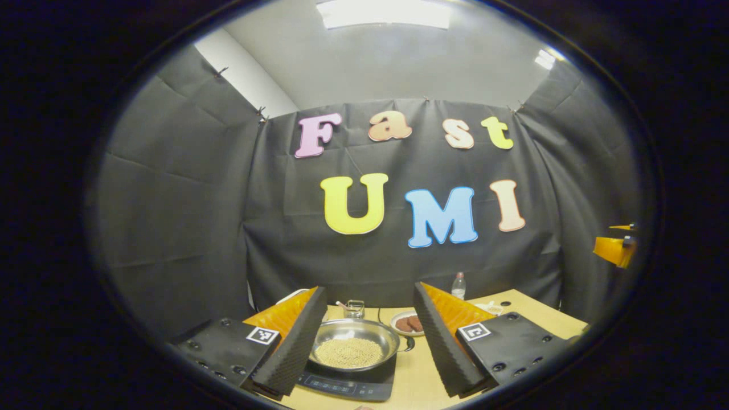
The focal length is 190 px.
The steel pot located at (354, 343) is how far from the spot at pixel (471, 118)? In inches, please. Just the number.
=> 60.9
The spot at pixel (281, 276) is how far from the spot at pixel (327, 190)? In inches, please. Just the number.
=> 24.6
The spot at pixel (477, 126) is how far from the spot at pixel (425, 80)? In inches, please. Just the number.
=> 55.8
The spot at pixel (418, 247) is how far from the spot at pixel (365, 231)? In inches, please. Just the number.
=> 11.1
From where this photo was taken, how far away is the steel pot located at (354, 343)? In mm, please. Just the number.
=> 452
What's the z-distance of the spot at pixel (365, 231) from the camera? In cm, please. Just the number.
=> 89.5
